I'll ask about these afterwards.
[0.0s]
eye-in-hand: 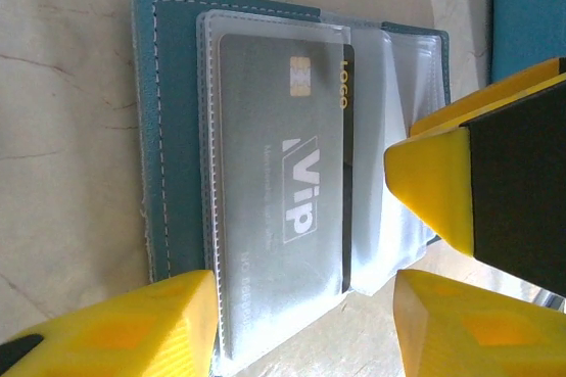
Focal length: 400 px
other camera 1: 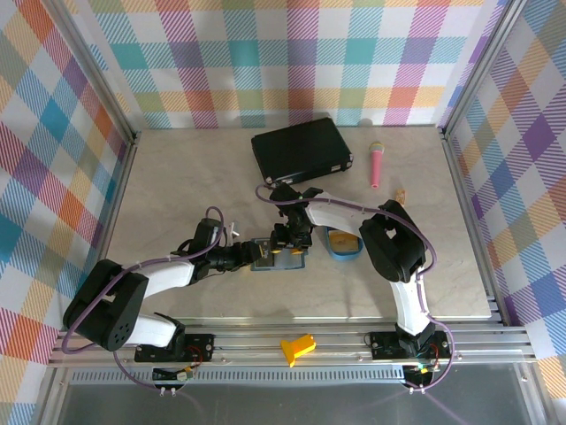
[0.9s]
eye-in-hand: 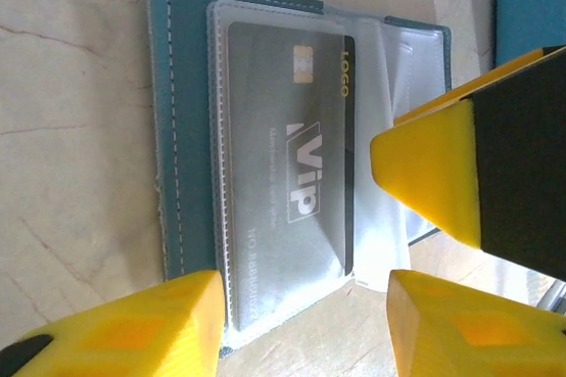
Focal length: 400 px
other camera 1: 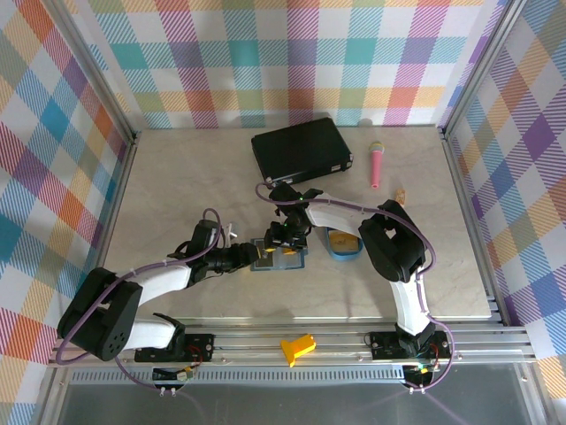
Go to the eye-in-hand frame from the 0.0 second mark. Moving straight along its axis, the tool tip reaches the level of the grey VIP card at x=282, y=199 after 2.7 cm.
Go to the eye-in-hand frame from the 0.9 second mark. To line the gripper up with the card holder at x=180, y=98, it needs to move 3.0 cm to the left.
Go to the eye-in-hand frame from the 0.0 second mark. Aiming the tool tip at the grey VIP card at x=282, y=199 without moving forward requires 0.6 cm to the left and 0.8 cm up.
